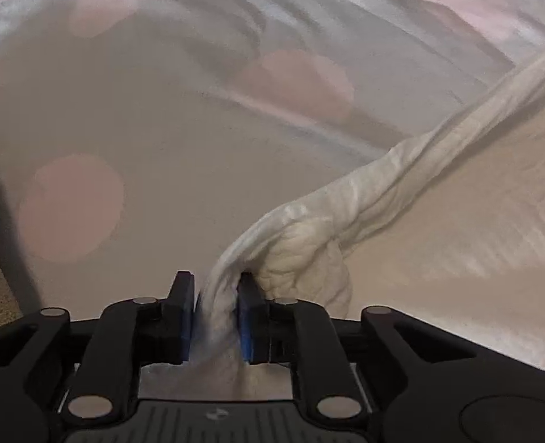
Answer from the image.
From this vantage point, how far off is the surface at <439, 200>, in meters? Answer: 0.194 m
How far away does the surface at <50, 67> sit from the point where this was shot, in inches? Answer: 10.7 in
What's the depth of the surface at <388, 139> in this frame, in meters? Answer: 0.213 m
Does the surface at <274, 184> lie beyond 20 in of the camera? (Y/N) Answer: N
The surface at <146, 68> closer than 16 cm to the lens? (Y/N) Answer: N
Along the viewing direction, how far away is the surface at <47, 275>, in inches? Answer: 8.1 in
